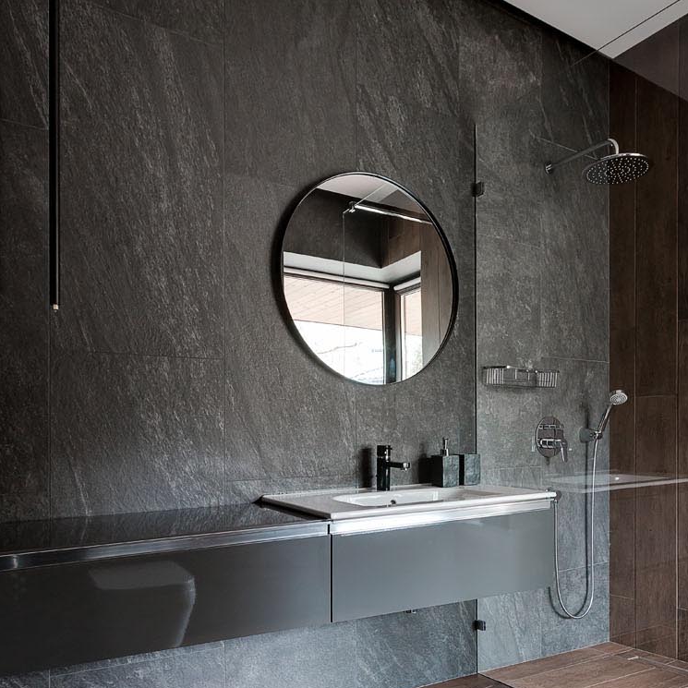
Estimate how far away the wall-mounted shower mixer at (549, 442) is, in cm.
278.9
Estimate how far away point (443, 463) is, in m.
2.824
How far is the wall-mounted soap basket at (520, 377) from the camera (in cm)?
294.5
